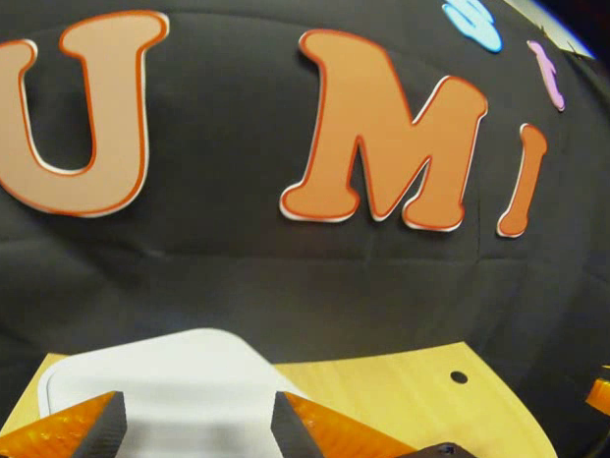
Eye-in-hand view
Prompt: what is distance of point x=417, y=227 to the camera
Response: 21.7 inches

Prompt: Which would the camera see as farther away: point x=105, y=142 or point x=387, y=186?
Response: Point x=387, y=186

Prompt: Could you estimate how far point x=112, y=50 is from the camera?
Response: 10.2 inches

Prompt: Depth of point x=419, y=276 from the viewer?
Response: 24.7 inches

